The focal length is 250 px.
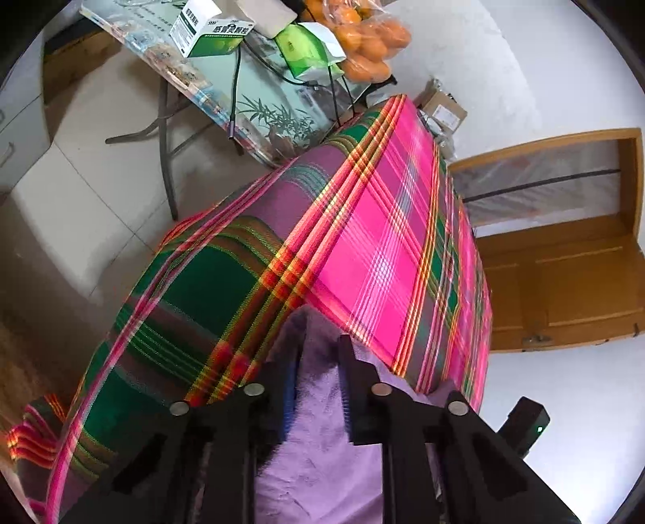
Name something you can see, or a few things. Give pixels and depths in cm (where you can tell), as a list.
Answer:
- wooden door [564, 282]
- purple garment [319, 464]
- folding table [250, 109]: 27.3 cm

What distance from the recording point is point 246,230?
0.125 m

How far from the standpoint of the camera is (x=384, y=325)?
0.662 ft

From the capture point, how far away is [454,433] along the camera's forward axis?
0.054 meters

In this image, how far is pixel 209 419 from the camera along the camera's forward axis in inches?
2.49

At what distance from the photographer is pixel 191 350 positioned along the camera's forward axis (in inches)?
3.81

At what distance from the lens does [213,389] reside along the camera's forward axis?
0.329 feet

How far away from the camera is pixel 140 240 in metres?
0.615

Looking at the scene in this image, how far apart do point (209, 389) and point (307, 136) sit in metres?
0.368

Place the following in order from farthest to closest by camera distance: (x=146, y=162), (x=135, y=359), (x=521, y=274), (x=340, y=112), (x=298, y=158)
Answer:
(x=521, y=274) → (x=146, y=162) → (x=340, y=112) → (x=298, y=158) → (x=135, y=359)

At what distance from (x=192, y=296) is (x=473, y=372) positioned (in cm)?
57.7

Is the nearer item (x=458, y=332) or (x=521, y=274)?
(x=458, y=332)

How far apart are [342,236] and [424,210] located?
186 mm

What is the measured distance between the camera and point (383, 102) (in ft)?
0.982

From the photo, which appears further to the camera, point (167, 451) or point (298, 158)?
point (298, 158)

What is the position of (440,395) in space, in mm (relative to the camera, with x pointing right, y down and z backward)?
(152, 150, -265)

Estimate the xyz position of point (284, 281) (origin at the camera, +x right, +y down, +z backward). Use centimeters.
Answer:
(-2.0, 0.2, -13.7)

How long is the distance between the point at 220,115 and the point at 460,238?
0.466 meters
